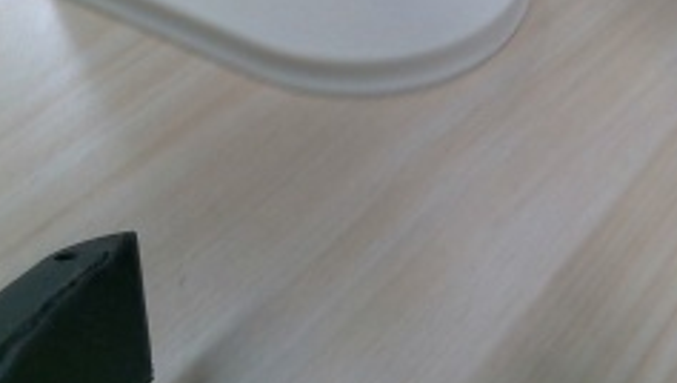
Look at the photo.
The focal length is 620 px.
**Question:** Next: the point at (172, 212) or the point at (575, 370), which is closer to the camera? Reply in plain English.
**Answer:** The nearer to the camera, of the point at (172, 212) and the point at (575, 370), is the point at (575, 370).

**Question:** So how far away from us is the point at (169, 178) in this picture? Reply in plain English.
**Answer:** The camera is separated from the point at (169, 178) by 14.0 cm.

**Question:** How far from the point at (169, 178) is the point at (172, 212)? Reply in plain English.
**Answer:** From the point at (172, 212) to the point at (169, 178) it is 1.0 cm.

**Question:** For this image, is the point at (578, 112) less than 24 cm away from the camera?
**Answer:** Yes

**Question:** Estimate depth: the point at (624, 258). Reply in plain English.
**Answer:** Along the camera's viewing axis, the point at (624, 258) is 12.5 cm out.

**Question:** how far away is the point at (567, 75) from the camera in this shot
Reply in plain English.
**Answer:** From the lens, the point at (567, 75) is about 15.9 cm away.

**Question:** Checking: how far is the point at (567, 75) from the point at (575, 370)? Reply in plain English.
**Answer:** In the real scene, the point at (567, 75) and the point at (575, 370) are separated by 8.1 cm, point to point.

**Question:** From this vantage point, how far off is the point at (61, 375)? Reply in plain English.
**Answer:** Relative to the camera, the point at (61, 375) sits at a depth of 6.6 cm.

